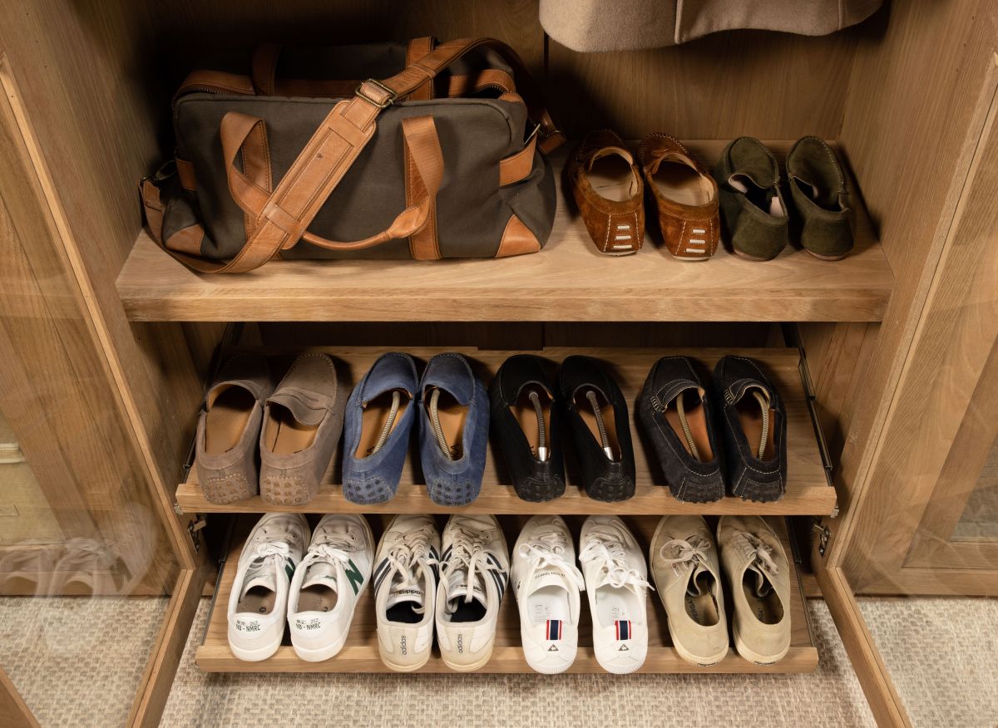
| depth at the white leather sneaker at (407,590) | 2.14 m |
| the navy blue suede loafer at (379,430) distance to camera | 2.14 m |
| the dark navy suede loafer at (453,430) depth estimate | 2.14 m |
| the dark navy suede loafer at (453,430) → the navy blue suede loafer at (379,430) length | 0.12 m |
| d(the adidas sneaker at (470,590), the taupe suede driving loafer at (299,430)) | 0.37 m |
| camera-to-olive green duffel bag distance | 1.86 m |
